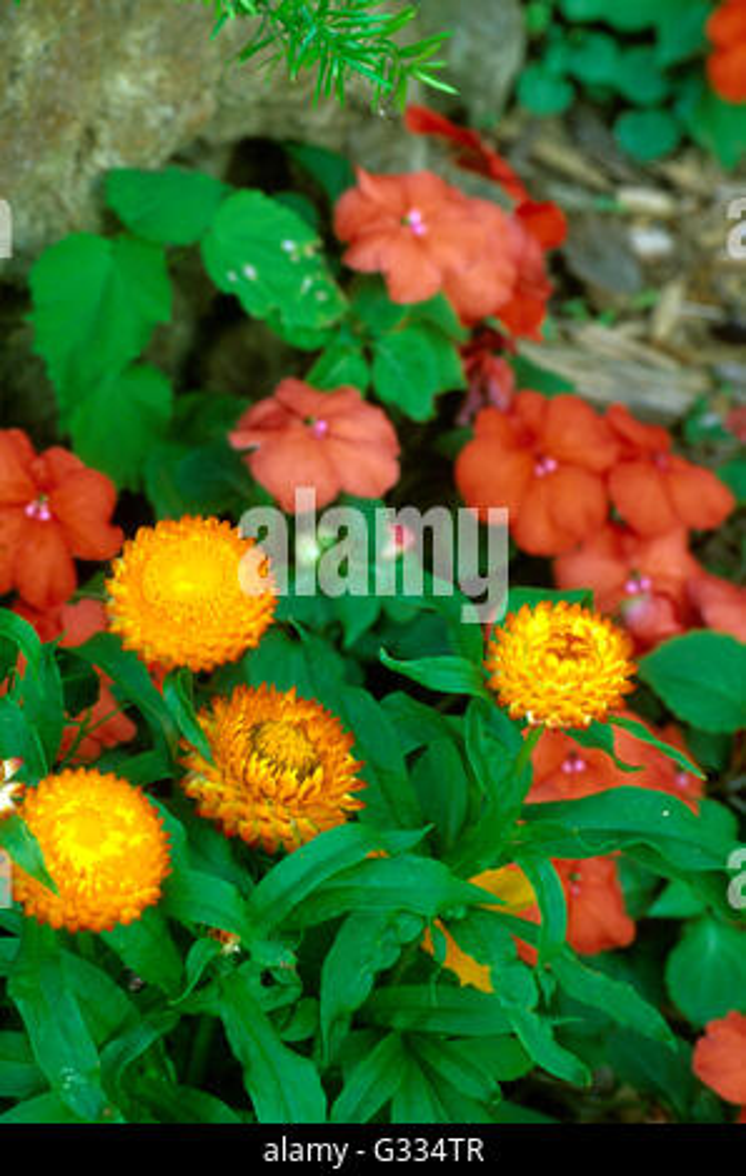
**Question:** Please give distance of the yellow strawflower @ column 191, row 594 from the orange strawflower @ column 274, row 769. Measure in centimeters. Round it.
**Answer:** 5 cm.

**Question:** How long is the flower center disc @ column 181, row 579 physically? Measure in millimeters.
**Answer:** 19 mm.

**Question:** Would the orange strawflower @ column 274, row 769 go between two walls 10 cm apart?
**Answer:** Yep.

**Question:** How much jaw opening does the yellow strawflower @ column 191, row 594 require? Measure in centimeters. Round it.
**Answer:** 4 cm.

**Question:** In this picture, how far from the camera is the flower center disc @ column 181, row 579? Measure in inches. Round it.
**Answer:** 21 in.

